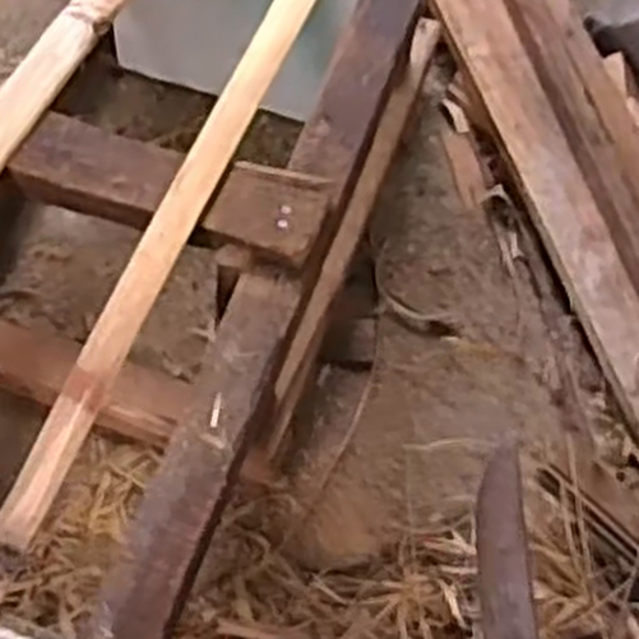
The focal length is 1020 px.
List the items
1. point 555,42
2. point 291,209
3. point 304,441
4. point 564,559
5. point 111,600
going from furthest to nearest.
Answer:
point 555,42
point 304,441
point 564,559
point 291,209
point 111,600

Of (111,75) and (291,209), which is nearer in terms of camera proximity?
(291,209)

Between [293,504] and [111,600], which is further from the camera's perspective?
[293,504]

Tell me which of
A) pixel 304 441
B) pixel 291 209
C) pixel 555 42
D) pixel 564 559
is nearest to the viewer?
pixel 291 209

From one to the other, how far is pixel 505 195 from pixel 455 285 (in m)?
0.12

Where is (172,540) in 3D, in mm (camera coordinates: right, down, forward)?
(-88, 132, 598)

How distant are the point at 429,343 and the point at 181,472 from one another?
1.672 feet

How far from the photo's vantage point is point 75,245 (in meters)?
1.11

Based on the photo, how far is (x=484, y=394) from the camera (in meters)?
1.07

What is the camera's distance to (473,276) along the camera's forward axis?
3.752ft

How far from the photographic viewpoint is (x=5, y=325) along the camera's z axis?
3.388ft

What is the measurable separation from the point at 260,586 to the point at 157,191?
1.385 ft

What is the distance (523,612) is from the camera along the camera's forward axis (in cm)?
54.9

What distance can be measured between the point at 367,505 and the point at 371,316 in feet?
0.69

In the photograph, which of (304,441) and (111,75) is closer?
(304,441)

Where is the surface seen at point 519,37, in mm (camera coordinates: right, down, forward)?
(216, -303, 1230)

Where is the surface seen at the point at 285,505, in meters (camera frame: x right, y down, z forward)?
(-0.033, 0.181, 0.980)

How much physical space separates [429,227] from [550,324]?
0.18m

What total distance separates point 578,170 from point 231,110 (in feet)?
1.75

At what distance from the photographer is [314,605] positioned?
3.097ft

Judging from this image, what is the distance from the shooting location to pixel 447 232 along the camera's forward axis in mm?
1177

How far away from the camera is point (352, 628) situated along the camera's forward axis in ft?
3.07

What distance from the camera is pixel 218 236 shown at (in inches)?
27.74
